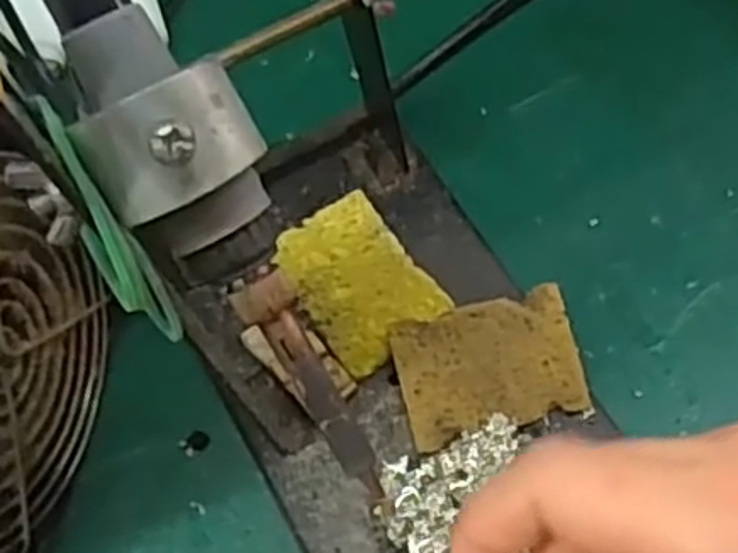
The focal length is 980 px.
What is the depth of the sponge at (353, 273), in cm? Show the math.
Edge pixels: (282, 232), (389, 361)
Physical size ≈ 5.5 cm
Apparent size = sqrt((389 - 282)^2 + (361 - 232)^2) = 168 px
Depth = focal length * physical size / apparent size = 980 * 5.5 / 168 = 32.1 cm
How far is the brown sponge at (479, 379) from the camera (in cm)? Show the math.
Edge pixels: (401, 393), (578, 348)
Physical size ≈ 5.7 cm
Apparent size = sqrt((578 - 401)^2 + (393 - 348)^2) = 183 px
Depth = focal length * physical size / apparent size = 980 * 5.7 / 183 = 30.5 cm
